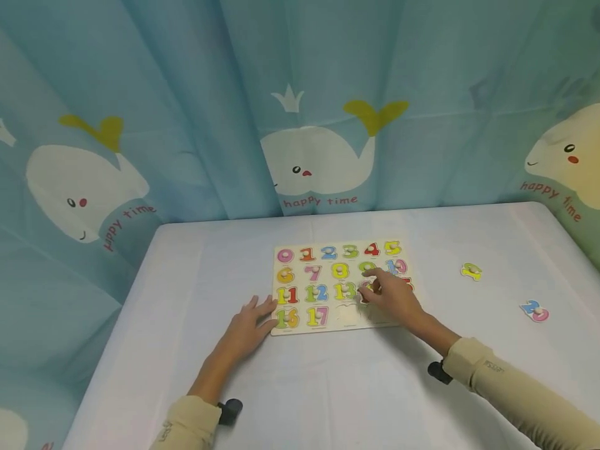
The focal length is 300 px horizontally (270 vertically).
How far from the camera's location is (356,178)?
0.653 meters

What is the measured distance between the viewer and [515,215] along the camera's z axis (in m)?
0.691

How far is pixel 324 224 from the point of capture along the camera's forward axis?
737 mm

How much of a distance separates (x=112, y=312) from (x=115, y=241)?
0.201 metres

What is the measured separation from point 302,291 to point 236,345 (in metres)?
0.181

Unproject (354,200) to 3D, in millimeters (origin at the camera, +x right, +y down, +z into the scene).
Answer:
(133, -65, 711)

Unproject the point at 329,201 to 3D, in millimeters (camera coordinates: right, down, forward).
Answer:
(71, -64, 708)

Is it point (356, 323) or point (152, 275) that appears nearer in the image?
point (356, 323)

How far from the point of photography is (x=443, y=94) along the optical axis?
48.3 cm

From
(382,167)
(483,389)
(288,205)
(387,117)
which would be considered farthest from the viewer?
(288,205)

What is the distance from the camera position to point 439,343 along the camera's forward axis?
1.329 ft

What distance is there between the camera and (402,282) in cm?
49.1

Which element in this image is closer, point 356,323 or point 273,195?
point 356,323

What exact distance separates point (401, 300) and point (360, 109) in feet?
1.215

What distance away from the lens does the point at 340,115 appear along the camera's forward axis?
51.4 cm

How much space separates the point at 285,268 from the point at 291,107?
0.355 m

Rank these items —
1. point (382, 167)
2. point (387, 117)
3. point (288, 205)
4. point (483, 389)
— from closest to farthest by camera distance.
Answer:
1. point (483, 389)
2. point (387, 117)
3. point (382, 167)
4. point (288, 205)

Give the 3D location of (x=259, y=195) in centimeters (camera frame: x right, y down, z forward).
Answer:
(-9.2, -7.4, 68.7)

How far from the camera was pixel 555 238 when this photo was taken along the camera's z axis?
623 millimetres

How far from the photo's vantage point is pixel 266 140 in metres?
0.539

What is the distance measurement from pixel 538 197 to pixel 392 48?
1.930 ft

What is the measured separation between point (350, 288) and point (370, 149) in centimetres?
31.9
